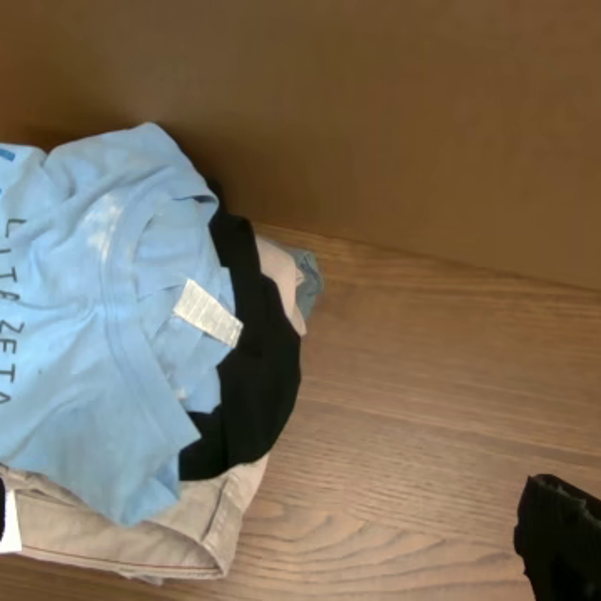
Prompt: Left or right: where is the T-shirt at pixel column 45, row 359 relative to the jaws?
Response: left

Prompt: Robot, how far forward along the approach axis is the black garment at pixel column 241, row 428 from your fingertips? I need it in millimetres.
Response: approx. 214 millimetres

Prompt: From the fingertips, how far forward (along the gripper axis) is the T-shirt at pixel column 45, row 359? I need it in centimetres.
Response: approx. 20.1 centimetres

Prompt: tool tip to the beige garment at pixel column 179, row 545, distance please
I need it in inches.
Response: approx. 12.3 inches

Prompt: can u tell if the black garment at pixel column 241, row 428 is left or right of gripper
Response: left

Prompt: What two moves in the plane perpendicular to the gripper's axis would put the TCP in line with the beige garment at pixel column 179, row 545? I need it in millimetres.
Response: 58 millimetres left / 241 millimetres down

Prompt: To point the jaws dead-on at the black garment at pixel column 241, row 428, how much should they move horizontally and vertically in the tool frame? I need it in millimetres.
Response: 15 millimetres left / 160 millimetres down

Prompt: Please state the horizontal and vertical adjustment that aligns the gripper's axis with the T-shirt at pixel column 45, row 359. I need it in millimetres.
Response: 129 millimetres left / 99 millimetres down

